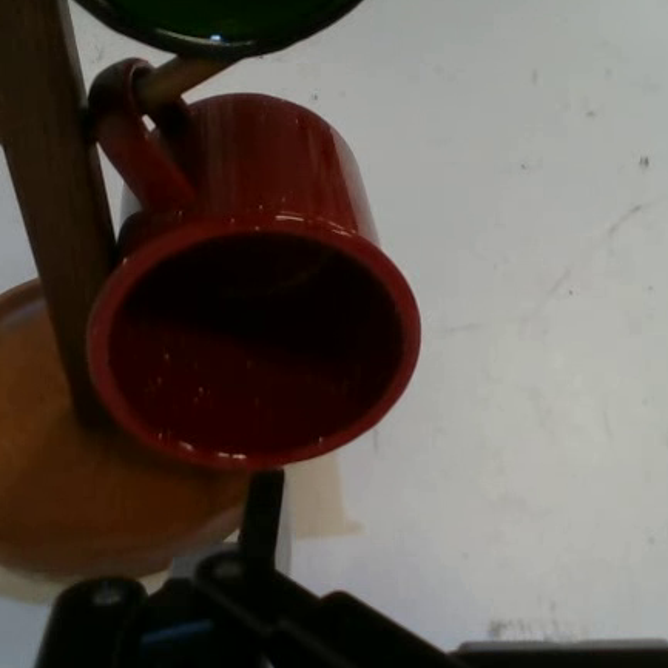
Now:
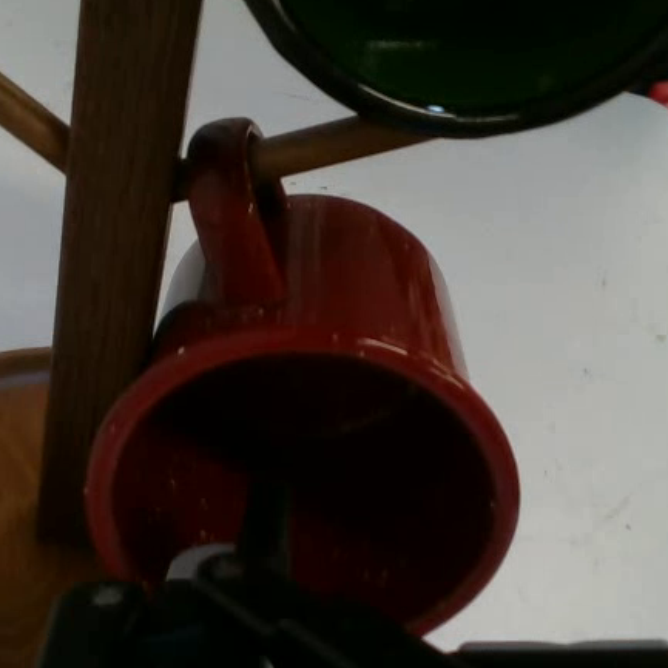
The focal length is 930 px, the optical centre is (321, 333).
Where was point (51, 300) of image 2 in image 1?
hidden
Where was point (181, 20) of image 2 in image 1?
[43, 9]
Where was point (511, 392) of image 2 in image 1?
[457, 204]
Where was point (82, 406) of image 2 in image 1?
[77, 317]
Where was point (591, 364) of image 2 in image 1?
[528, 158]
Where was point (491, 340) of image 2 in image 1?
[434, 160]
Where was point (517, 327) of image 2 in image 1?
[456, 142]
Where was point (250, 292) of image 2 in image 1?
[168, 200]
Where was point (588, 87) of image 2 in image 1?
out of view
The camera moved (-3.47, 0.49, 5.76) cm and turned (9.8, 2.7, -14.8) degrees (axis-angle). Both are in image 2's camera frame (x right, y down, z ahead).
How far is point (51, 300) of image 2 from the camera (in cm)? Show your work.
In image 1: hidden, so can't triangulate
Estimated depth ≈ 39.9 cm
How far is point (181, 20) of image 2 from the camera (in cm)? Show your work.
In image 1: (43, 9)
Lens distortion: small
Without the rotation = (43, 9) rotated by (-9.8, -2.7, 14.8) degrees = (79, 112)
Shift in x = 79 − 181 = -102 px
Pixels from centre = 79 − 321 = -242 px
Depth = (focal length × move right − pixels from centre × move ahead) / shift = (930 × (-3.47) − (-242) × 5.76) / (-102) = (-3227.1 − (-1393.92)) / (-102) = -1833.18 / (-102) = 18.0 cm
